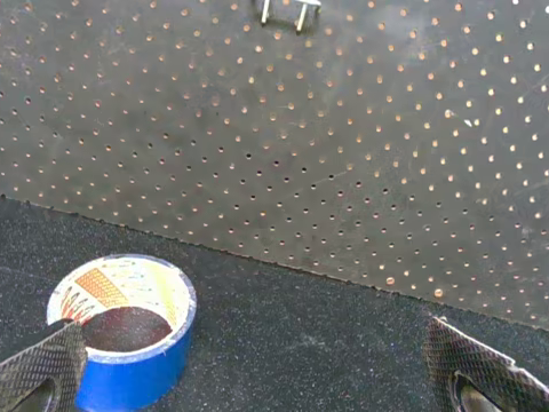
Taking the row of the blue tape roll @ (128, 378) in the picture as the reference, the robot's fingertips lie above it.
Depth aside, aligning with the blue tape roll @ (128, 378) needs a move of 72 mm left and 107 mm down.
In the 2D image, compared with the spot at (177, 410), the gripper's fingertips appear higher.
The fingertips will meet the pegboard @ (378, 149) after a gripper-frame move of 103 mm right, 36 mm down and 244 mm forward.
